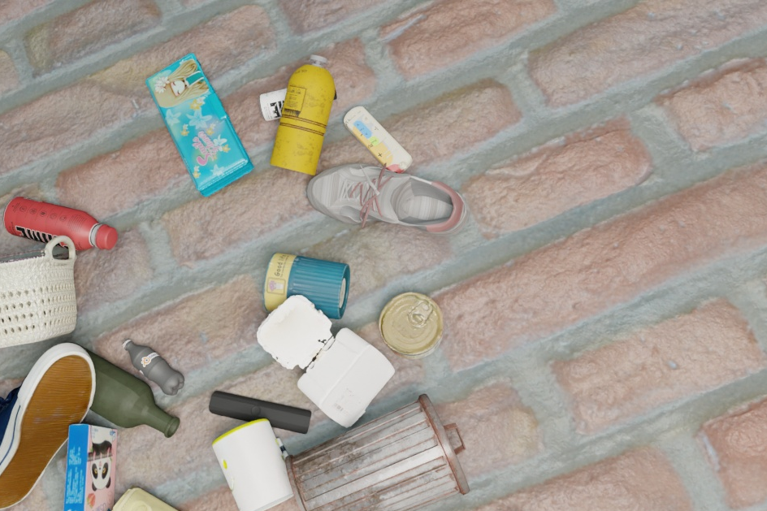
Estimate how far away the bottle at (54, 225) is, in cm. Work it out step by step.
Edge pixels: (4, 213), (118, 238)
Actual size ≈ 18.0 cm
Size in the image = √((118 − 4)² + (238 − 213)²) = 117 px
Focal length ≈ 750 px
Depth = focal length × actual size / size in the image = 750 × 18.0 / 117 = 115.4 cm
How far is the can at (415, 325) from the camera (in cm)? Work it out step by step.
Edge pixels: (411, 291), (411, 358)
Actual size ≈ 9.0 cm
Size in the image = 358 − 291 = 67 px
Depth = focal length × actual size / size in the image = 750 × 9.0 / 67 = 100.7 cm
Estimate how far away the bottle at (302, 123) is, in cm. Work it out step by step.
Edge pixels: (319, 56), (290, 170)
Actual size ≈ 17.0 cm
Size in the image = √((319 − 290)² + (170 − 56)²) = 118 px
Depth = focal length × actual size / size in the image = 750 × 17.0 / 118 = 108.1 cm
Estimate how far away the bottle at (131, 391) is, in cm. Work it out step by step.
Edge pixels: (87, 350), (174, 434)
Actual size ≈ 17.1 cm
Size in the image = √((174 − 87)² + (434 − 350)²) = 121 px
Depth = focal length × actual size / size in the image = 750 × 17.1 / 121 = 106.0 cm
